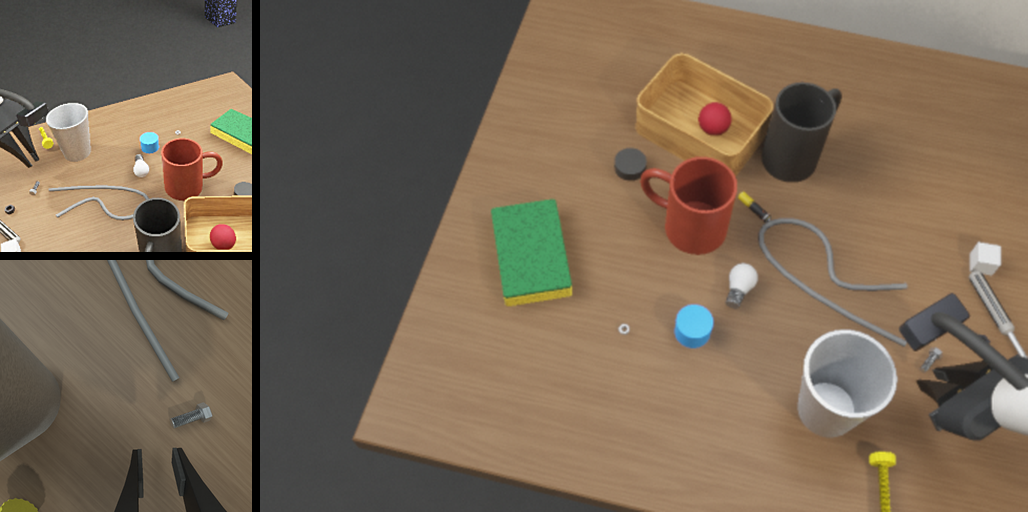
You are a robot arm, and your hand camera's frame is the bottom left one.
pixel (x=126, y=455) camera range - 0.134 m
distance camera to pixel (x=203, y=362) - 0.144 m
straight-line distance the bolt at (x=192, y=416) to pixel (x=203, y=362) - 0.046 m
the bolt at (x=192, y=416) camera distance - 0.128 m
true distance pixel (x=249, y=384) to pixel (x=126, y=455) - 0.114 m
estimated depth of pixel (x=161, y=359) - 0.138 m
